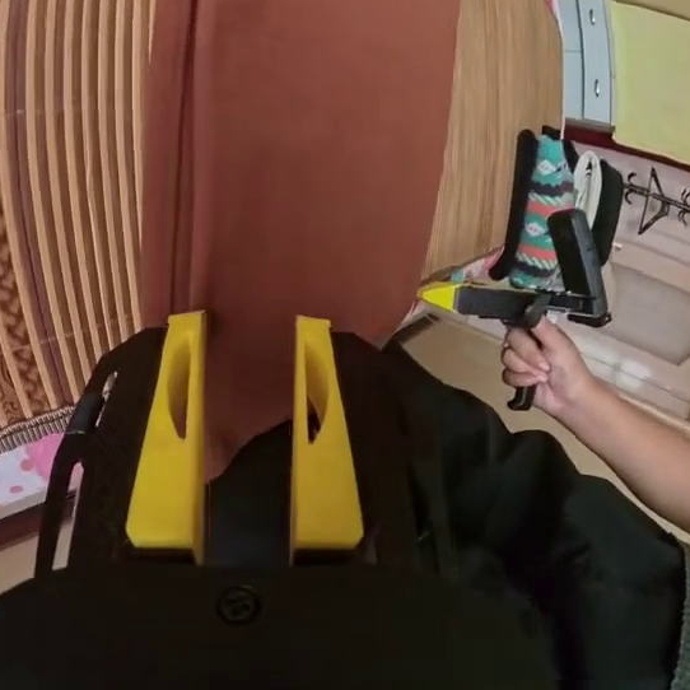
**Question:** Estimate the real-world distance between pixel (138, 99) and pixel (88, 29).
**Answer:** 2.5 inches

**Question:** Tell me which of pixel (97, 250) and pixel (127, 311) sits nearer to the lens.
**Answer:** pixel (97, 250)

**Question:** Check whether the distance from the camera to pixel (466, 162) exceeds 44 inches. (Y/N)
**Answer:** N

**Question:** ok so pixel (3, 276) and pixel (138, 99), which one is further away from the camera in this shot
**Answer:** pixel (138, 99)

